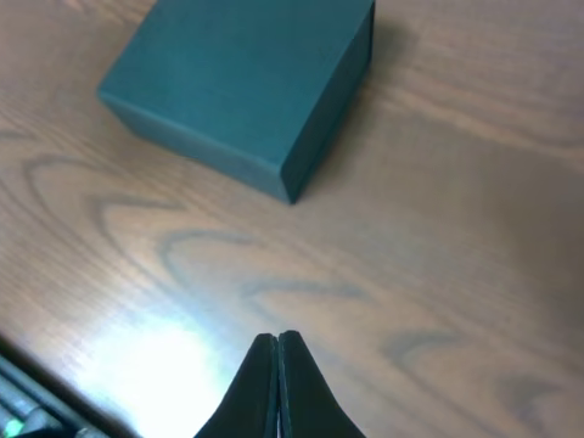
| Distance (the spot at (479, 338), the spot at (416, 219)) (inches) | 4.3 |
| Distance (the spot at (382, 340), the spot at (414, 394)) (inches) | 1.9 |
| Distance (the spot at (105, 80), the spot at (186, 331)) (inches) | 9.7 |
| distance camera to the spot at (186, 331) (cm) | 36.0 |
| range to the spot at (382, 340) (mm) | 335 |
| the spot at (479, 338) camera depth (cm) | 32.6 |
